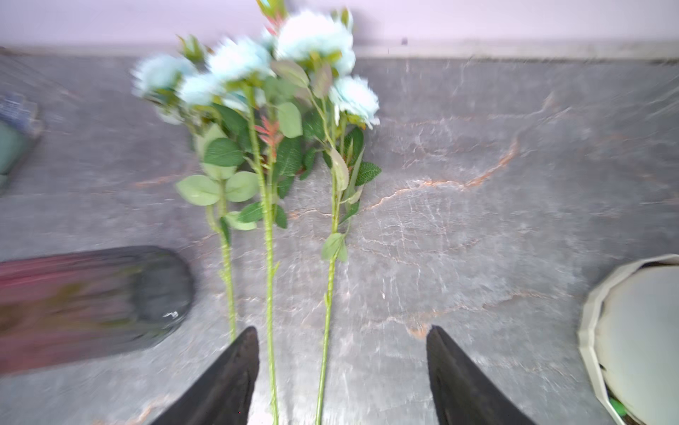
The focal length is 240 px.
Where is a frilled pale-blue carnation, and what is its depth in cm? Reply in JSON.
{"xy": [352, 96], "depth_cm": 23.8}
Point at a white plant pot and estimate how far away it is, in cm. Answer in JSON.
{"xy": [619, 310], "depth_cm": 21.3}
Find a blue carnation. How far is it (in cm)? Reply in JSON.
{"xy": [156, 71], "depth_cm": 28.2}
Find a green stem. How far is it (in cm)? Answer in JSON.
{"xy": [265, 188], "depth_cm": 25.4}
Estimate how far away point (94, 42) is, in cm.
39.4
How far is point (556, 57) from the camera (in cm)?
26.6
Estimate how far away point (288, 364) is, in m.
0.254
